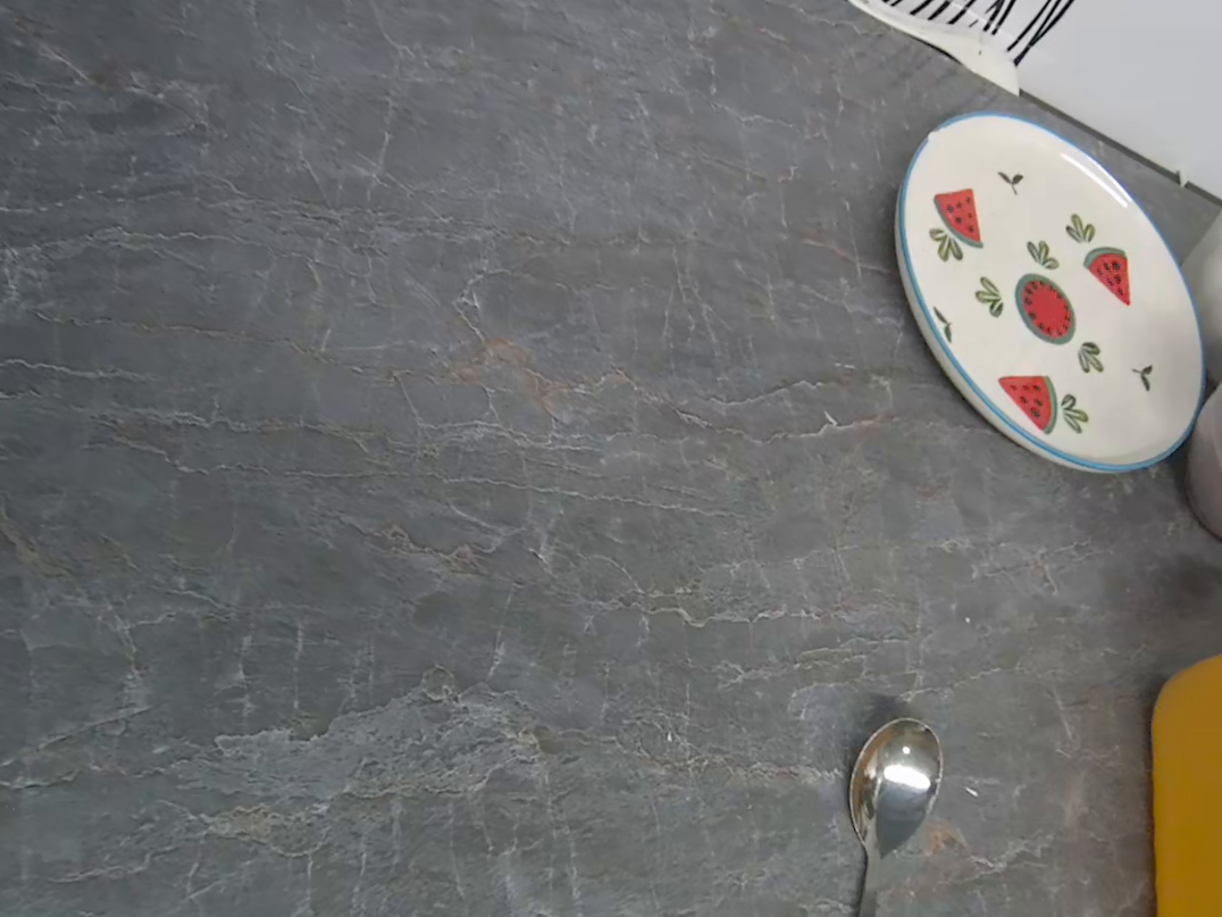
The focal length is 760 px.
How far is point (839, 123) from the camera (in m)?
0.415
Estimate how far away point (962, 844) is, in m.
0.317
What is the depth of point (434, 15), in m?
0.339
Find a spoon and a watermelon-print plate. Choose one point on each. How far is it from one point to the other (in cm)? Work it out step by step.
Spoon: pixel (897, 765), depth ≈ 31.5 cm
Watermelon-print plate: pixel (1041, 276), depth ≈ 42.6 cm
Offset in the image plane ≈ 25.4 cm
Depth offset = 42.6 - 31.5 = 11.1 cm
Total distance = sqrt(offset in the image plane^2 + depth offset^2) = sqrt(25.4^2 + 11.1^2) = 27.7 cm
